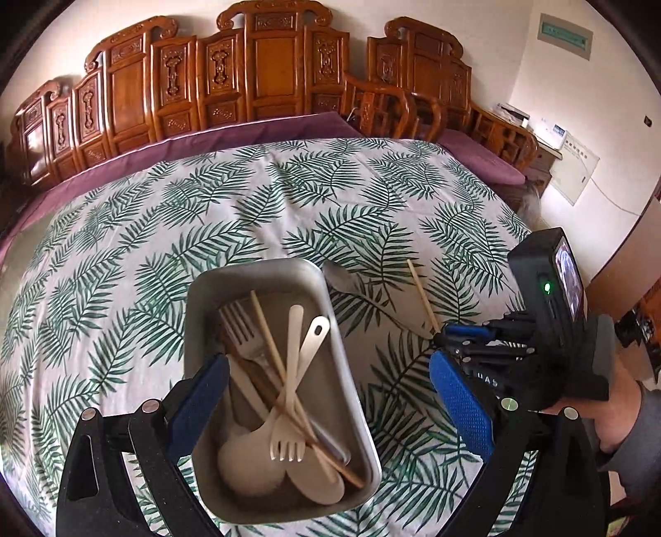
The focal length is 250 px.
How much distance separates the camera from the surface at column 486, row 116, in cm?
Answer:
99.7 cm
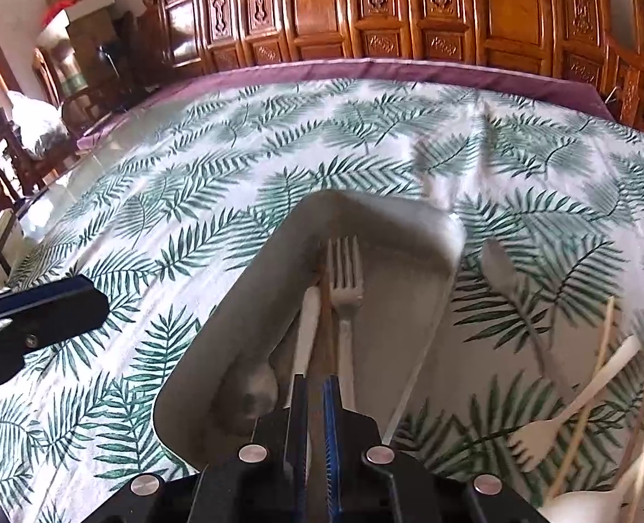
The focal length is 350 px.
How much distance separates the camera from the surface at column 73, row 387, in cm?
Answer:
23.4 cm
